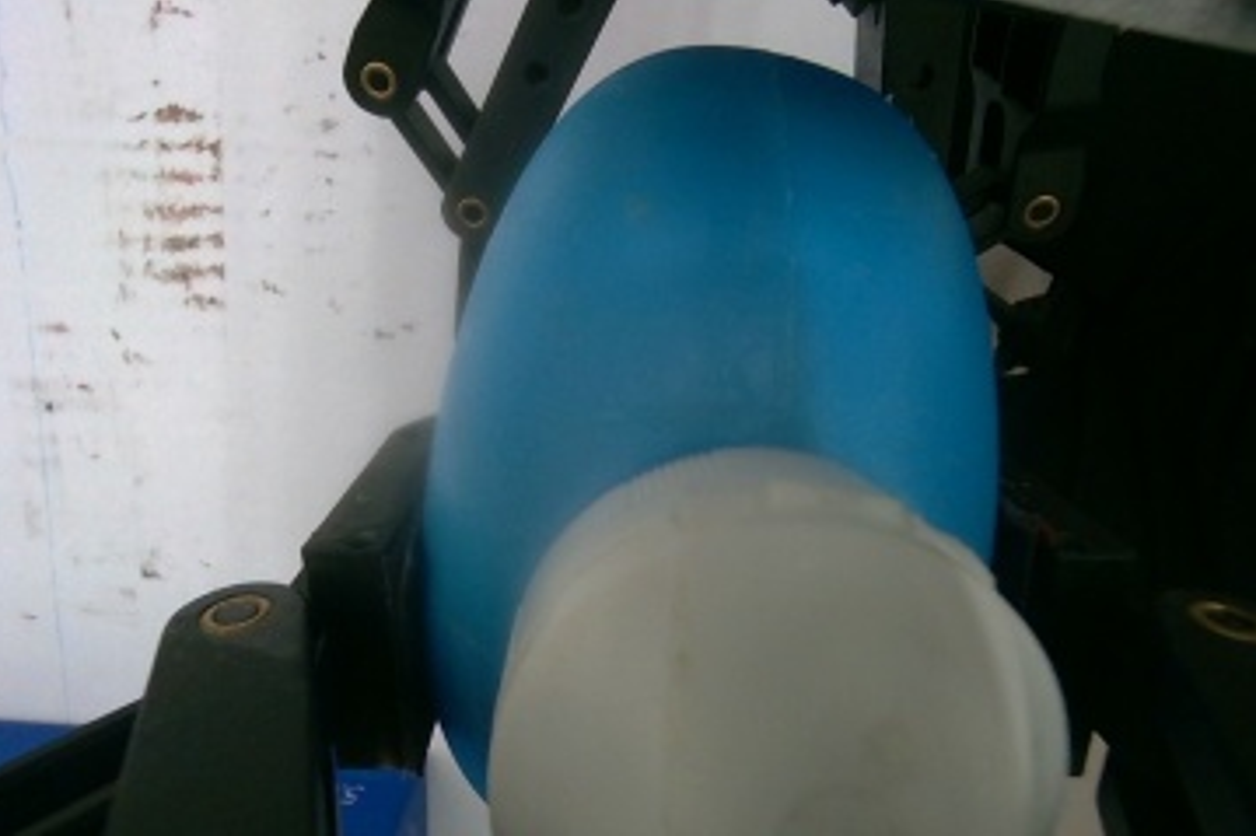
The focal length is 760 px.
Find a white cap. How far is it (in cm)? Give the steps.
Position in the image: (778, 676)
Edge pixels: (512, 643), (1033, 643)
Size in the image = 1033 − 512 = 521 px
True size ≈ 3.9 cm
Depth = focal length × true size ÷ size in the image = 760 × 3.9 ÷ 521 = 5.7 cm
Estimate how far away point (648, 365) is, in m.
0.071
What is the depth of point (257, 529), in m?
0.313
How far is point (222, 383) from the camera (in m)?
0.298
